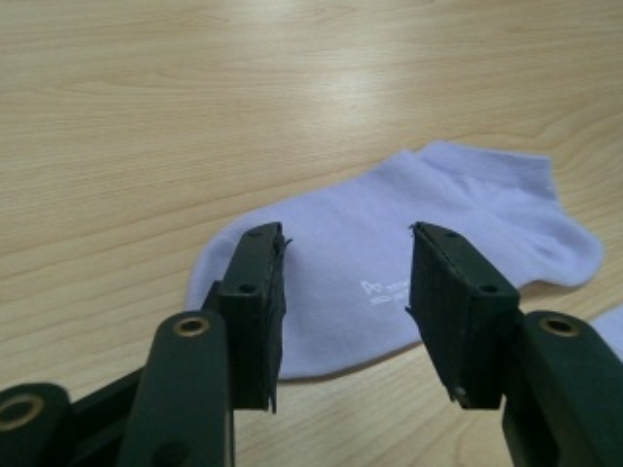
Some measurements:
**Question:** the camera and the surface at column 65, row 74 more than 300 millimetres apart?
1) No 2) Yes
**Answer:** 1

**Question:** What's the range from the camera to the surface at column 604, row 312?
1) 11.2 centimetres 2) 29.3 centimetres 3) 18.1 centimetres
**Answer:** 3

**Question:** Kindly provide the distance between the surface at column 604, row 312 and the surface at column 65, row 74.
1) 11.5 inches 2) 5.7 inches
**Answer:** 1

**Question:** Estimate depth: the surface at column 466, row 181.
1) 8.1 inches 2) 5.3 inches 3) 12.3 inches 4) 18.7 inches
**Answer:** 1

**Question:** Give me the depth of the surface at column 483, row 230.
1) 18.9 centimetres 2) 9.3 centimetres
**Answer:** 1

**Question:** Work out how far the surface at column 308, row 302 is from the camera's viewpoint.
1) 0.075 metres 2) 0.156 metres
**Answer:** 2

